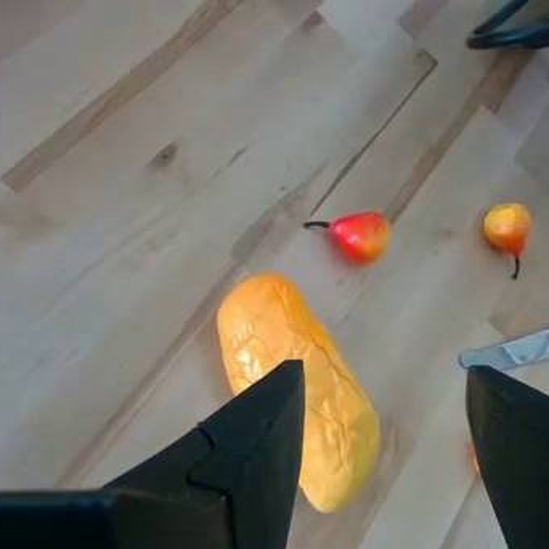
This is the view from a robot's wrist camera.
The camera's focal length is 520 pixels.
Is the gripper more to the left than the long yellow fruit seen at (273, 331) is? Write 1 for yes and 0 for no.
0
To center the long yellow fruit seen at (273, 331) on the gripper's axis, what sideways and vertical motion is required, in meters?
0.041 meters left / 0.042 meters down
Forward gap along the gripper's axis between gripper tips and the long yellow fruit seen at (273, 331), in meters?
0.122 meters
